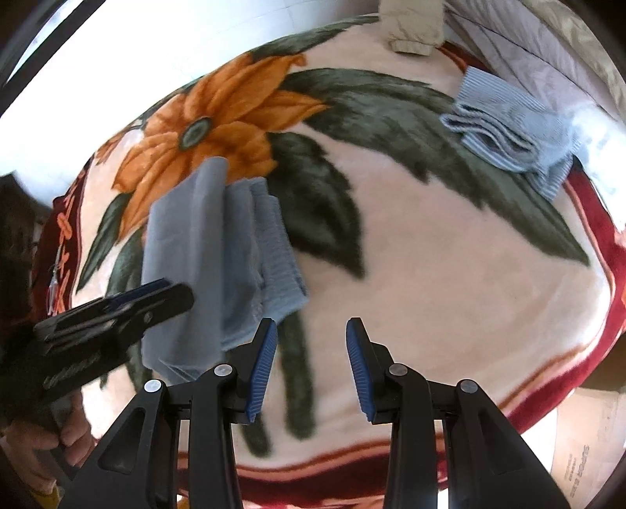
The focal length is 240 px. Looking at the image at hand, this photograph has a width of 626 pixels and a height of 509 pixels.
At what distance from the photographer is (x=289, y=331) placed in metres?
0.203

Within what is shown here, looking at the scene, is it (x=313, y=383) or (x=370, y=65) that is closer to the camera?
(x=313, y=383)

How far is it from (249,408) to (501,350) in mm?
216

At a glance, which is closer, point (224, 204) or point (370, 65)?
point (224, 204)

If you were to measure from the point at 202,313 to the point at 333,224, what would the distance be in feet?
0.445

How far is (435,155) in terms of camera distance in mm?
219

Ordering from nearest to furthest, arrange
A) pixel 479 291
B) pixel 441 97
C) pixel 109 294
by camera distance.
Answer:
pixel 479 291 < pixel 441 97 < pixel 109 294

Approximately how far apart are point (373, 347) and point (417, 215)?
15.6cm

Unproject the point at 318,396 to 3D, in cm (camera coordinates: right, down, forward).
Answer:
(0.5, 11.8, 19.0)

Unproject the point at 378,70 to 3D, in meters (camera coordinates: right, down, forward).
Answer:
(0.109, -0.319, 0.296)

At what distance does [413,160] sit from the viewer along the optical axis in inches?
8.76

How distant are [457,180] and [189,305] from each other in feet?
0.864

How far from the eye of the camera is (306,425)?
0.187 metres

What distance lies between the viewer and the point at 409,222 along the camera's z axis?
20.4 cm

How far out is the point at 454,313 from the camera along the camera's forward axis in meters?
0.178

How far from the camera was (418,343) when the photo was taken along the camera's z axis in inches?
7.06

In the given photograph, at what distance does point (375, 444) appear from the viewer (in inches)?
6.71
